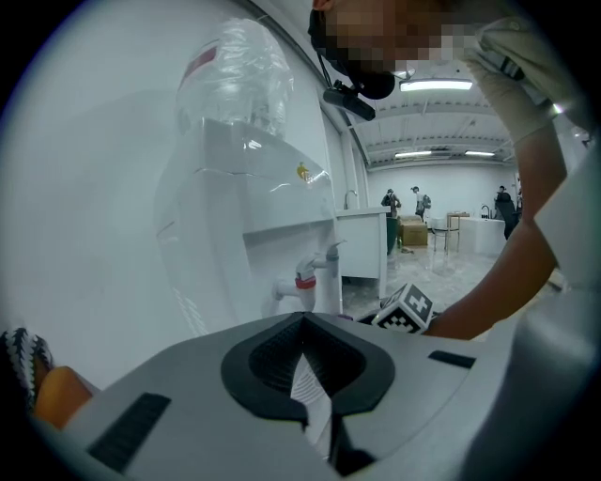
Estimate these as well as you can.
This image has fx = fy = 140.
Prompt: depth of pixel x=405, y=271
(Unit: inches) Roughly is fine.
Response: 67 in

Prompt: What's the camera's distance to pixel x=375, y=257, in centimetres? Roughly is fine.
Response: 119 cm

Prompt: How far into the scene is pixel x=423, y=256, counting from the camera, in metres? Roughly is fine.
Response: 2.10 m

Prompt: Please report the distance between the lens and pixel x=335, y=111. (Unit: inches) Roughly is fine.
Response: 77 in

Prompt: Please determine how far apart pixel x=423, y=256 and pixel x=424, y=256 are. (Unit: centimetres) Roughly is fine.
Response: 4 cm

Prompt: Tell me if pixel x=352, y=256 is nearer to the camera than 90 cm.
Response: nope

